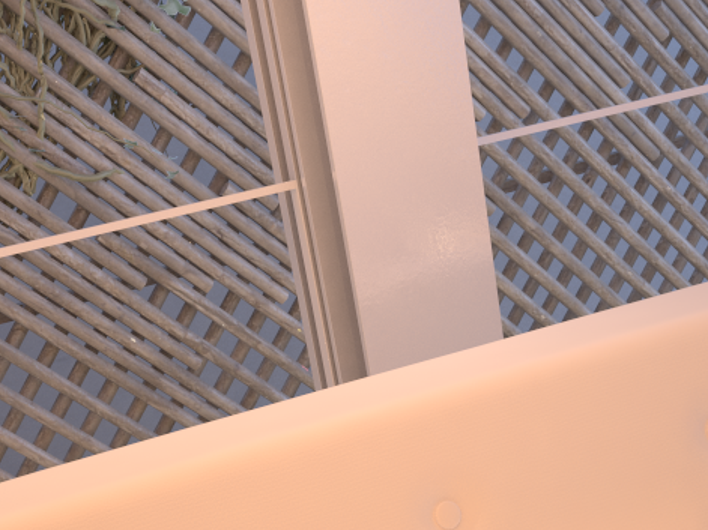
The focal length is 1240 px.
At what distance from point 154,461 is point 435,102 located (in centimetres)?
56

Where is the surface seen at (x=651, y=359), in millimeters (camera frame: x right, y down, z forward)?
(211, 69, 911)

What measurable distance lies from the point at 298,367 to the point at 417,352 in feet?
5.64

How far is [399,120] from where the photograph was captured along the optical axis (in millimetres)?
1240

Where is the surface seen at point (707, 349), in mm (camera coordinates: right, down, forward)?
(253, 63, 928)

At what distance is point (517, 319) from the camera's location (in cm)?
334

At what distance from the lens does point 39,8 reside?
270 cm

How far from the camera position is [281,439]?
32.0 inches

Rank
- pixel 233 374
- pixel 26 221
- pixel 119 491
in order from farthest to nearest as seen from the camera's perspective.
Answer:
1. pixel 233 374
2. pixel 26 221
3. pixel 119 491

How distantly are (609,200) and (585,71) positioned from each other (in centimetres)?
33

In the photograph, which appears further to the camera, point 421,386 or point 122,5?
point 122,5

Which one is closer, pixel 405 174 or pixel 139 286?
pixel 405 174

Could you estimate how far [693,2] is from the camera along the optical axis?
353 centimetres

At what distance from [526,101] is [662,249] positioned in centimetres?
62

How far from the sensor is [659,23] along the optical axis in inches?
137

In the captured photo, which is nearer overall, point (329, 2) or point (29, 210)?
point (329, 2)

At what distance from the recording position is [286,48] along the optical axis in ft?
4.20

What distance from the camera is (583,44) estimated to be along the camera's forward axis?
3.36 m

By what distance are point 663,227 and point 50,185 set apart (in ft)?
5.39

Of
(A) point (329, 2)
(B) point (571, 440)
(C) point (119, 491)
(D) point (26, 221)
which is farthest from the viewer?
(D) point (26, 221)

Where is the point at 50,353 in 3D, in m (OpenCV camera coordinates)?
(-0.66, 0.19, 2.72)

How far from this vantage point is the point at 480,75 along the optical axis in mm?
3209

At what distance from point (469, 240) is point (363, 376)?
17cm
